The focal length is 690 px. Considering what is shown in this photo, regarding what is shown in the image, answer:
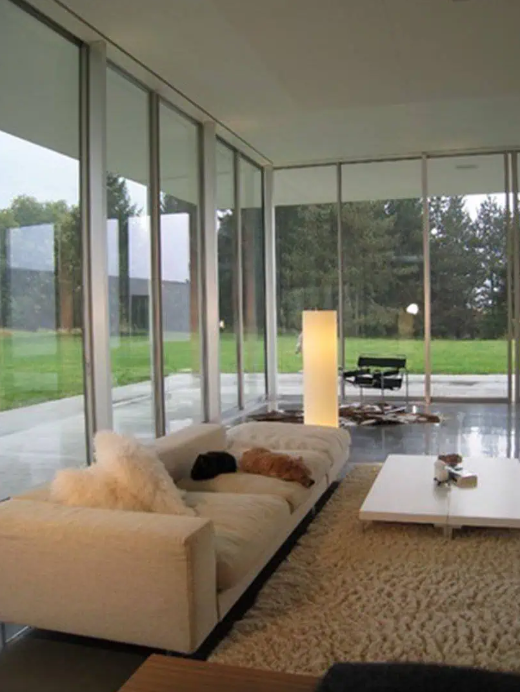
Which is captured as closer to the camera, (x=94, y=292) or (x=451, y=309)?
(x=94, y=292)

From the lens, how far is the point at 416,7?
16.3 ft

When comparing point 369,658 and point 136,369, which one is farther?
point 136,369

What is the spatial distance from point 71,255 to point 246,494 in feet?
8.99

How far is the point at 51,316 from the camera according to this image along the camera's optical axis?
523 cm

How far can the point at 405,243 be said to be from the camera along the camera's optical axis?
10.5 metres

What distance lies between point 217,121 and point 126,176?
7.21 ft

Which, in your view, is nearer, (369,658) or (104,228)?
(369,658)

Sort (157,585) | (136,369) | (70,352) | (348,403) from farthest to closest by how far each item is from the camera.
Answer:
(348,403)
(136,369)
(70,352)
(157,585)

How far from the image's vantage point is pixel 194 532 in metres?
2.57

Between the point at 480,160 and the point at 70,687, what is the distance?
9445 mm

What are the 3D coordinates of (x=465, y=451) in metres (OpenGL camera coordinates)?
(1.87, -0.96, -6.28)

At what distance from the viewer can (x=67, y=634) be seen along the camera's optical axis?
9.62 feet

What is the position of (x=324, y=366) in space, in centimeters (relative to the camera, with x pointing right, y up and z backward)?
(56, -18, -602)

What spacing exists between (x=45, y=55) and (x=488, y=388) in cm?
778

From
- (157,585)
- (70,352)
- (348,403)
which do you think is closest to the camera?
(157,585)

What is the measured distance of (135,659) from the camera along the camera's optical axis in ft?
8.87

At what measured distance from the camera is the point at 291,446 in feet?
15.9

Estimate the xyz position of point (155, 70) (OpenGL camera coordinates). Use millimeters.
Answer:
(-960, 2536, -6364)

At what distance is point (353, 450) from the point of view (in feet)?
21.7

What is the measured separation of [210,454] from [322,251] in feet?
23.8

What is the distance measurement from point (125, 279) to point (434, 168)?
19.1ft

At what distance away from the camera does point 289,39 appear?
5.55 m
